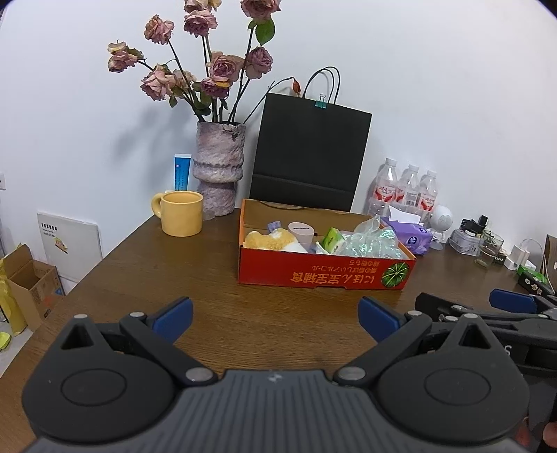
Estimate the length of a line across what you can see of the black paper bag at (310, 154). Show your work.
Physical size ≈ 25.2 cm
Opposite edges: (257, 145), (361, 163)
Apparent size = √((361 − 257)² + (163 − 145)²) = 106 px
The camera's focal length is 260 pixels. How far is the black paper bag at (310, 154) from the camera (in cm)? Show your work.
Distance from the camera = focal length × physical size / apparent size = 260 × 25.2 / 106 = 61.8 cm
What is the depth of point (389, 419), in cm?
4.2
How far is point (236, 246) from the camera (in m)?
0.543
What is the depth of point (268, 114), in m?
0.562
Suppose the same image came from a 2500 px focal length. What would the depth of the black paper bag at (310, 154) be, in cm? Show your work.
Distance from the camera = focal length × physical size / apparent size = 2500 × 25.2 / 106 = 594.3 cm
